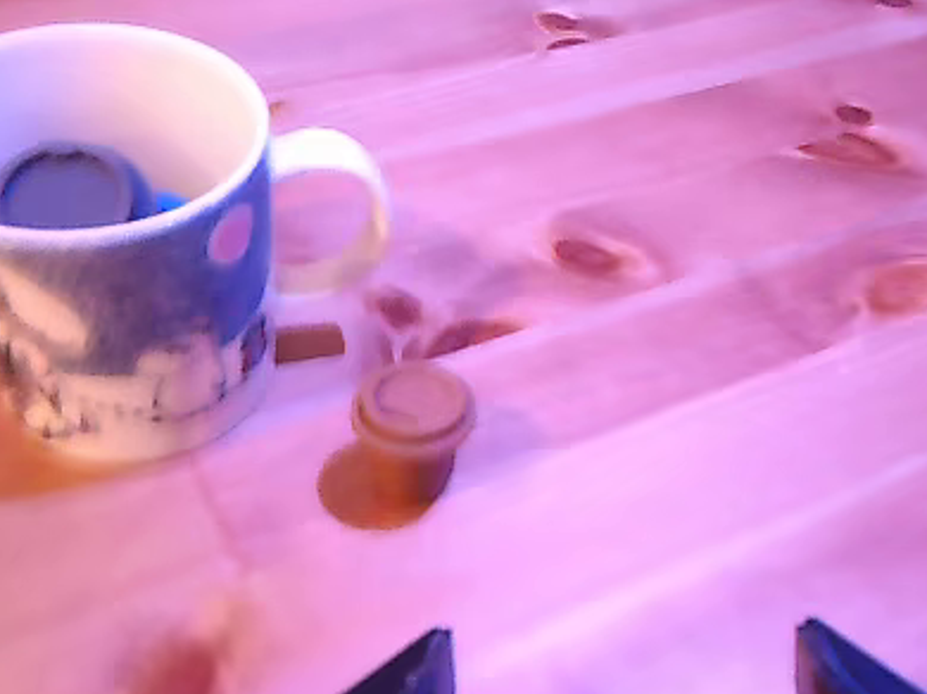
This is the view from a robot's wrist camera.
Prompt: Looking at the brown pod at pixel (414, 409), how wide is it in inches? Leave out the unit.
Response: 1.1

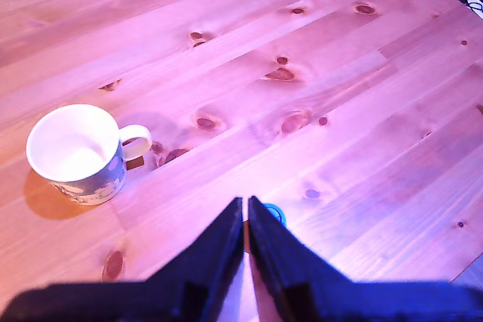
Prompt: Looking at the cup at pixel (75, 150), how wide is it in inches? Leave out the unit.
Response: 3.9

